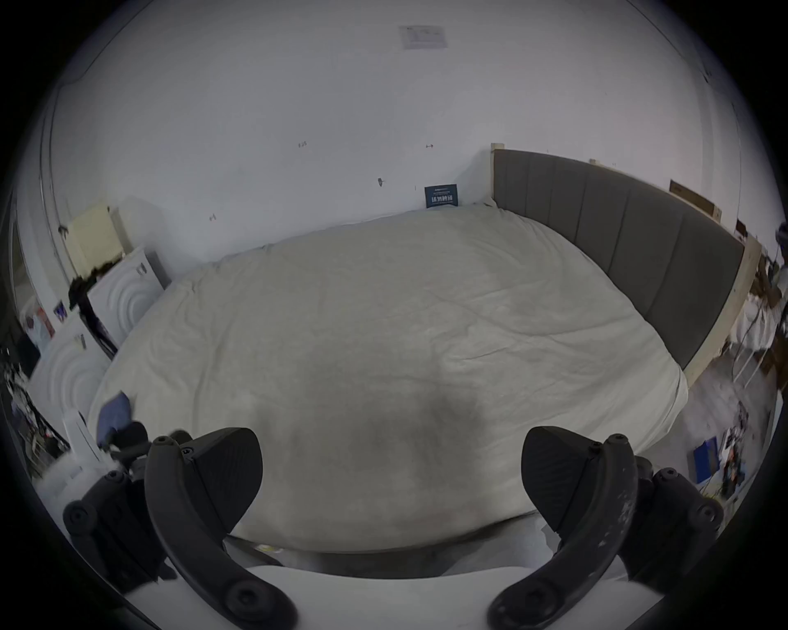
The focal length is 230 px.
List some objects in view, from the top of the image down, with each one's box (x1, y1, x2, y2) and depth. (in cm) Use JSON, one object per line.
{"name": "bed", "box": [88, 150, 752, 552], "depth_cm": 39.3}
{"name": "dark blue box", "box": [424, 185, 458, 208], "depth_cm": 112.8}

